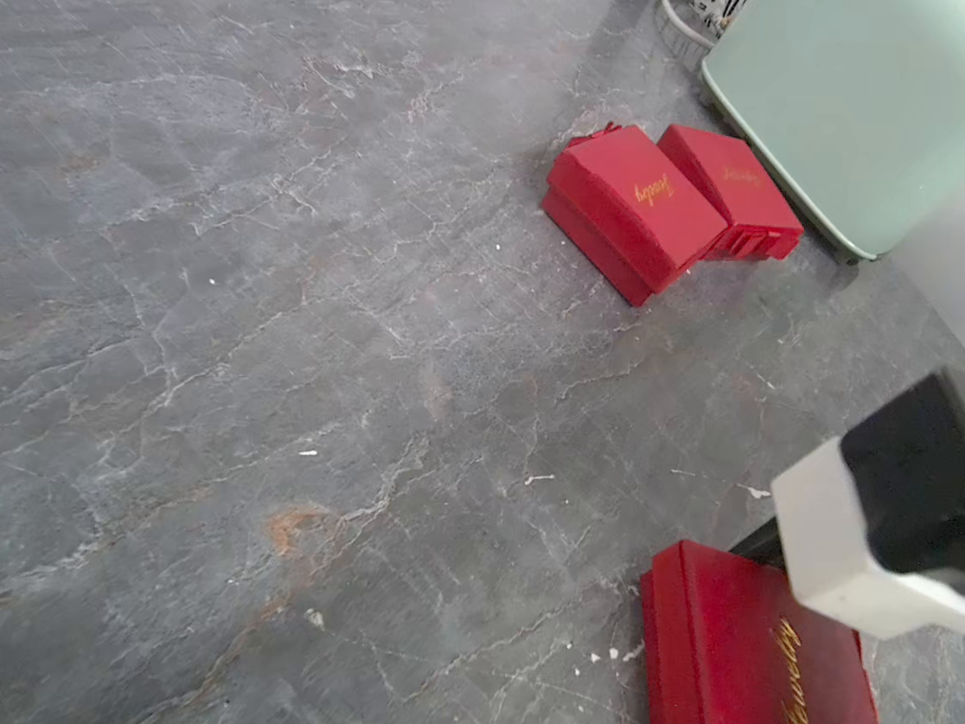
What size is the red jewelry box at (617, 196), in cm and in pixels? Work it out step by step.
Physical span ≈ 8.7 cm
Edge pixels: (569, 144), (685, 270)
Apparent span = sqrt((685 - 569)^2 + (270 - 144)^2) = 171 px
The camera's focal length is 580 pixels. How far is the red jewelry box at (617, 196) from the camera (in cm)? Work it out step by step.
Distance = focal length * physical span / apparent span = 580 * 8.7 / 171 = 29.5 cm
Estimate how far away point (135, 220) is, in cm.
21.0
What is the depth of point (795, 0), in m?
0.445
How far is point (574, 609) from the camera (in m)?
0.222
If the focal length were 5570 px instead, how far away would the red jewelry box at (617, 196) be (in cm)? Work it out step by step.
Distance = focal length * physical span / apparent span = 5570 * 8.7 / 171 = 283.4 cm
